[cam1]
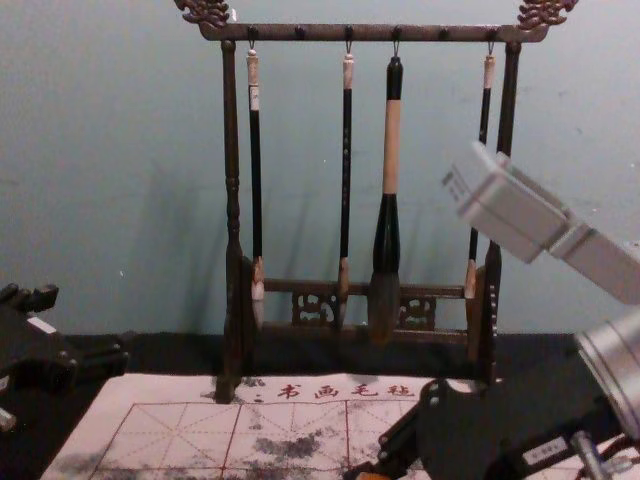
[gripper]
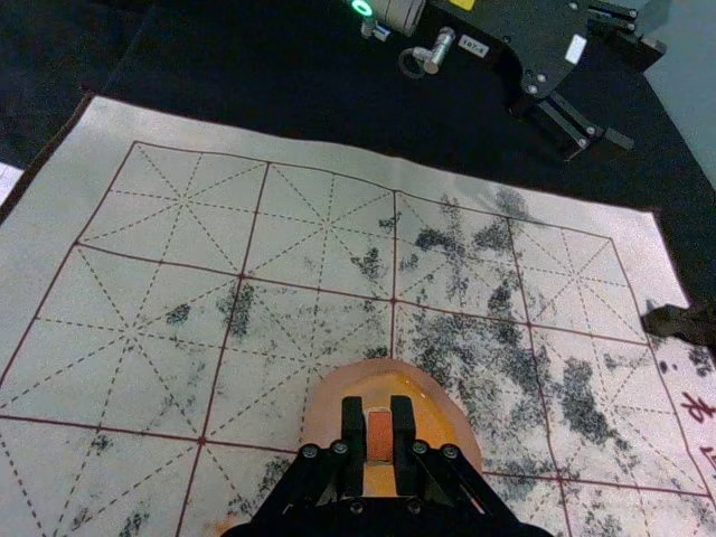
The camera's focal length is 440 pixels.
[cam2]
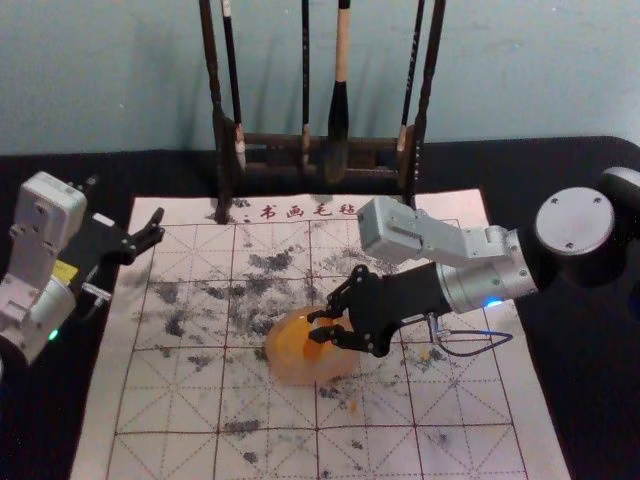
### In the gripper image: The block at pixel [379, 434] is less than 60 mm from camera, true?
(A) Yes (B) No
(B) No

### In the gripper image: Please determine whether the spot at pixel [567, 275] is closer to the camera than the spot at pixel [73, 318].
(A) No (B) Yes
(A) No

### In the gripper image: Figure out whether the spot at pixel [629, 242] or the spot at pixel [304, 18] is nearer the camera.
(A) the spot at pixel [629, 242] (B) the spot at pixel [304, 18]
(A) the spot at pixel [629, 242]

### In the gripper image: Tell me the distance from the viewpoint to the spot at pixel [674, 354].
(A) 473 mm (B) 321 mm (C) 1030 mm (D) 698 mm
(B) 321 mm

